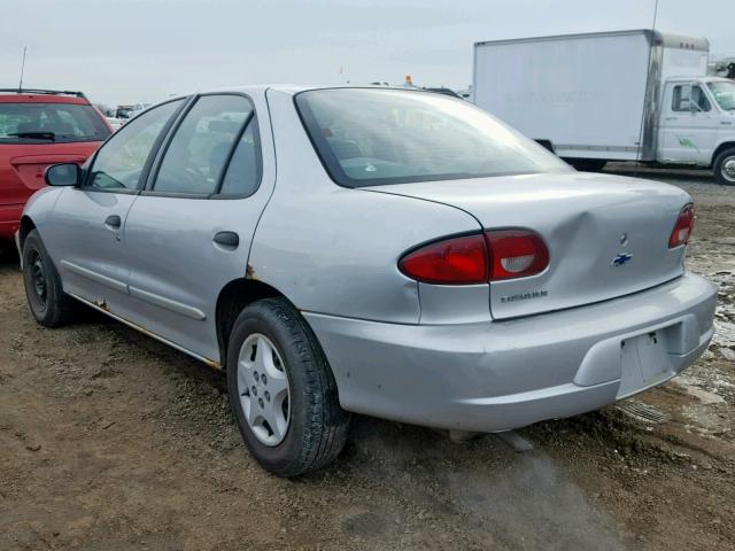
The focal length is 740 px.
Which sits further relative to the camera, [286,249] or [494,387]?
[286,249]

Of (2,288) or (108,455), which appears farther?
(2,288)

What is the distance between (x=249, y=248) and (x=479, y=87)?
15.2 meters

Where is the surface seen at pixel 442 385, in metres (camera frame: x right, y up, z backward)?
(0.23, -0.33, -2.22)

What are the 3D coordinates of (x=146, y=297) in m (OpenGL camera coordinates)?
(-1.05, -0.11, -3.51)

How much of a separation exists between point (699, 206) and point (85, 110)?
8.37 m

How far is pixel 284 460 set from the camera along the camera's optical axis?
274 centimetres

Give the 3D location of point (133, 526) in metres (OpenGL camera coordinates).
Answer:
(-0.82, -0.88, -2.59)

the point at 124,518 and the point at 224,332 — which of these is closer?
the point at 124,518

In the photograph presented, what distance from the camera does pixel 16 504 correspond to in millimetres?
2725

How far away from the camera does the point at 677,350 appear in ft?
8.74

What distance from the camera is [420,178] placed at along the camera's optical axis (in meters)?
2.74

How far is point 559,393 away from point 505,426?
20 cm

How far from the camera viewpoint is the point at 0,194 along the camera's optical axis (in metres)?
6.36

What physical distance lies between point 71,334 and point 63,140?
2.88 metres

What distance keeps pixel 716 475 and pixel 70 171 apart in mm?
3556

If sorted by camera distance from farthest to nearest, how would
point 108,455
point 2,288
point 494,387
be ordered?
point 2,288, point 108,455, point 494,387

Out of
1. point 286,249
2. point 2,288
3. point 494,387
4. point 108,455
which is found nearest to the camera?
point 494,387

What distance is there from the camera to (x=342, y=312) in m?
2.41

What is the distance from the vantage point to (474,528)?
8.27 feet

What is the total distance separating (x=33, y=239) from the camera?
484 cm

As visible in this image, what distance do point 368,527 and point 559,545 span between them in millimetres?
642

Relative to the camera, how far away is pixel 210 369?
4055mm
